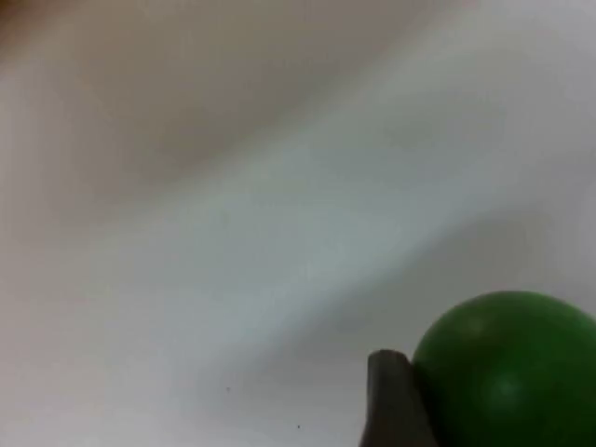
The spot at (221, 319) and the ball at (507, 367) are 10.3 centimeters apart.
The spot at (386, 301) and the spot at (307, 103) are 7.2 centimeters apart.
The spot at (142, 45) and the spot at (522, 345) are 15.0 centimeters apart.
The spot at (31, 291) and the spot at (296, 357) are 8.9 centimeters apart.
The camera sees the spot at (142, 45) at a depth of 19.0 centimeters.
By my estimate, the ball at (507, 367) is 10.8 centimeters from the camera.
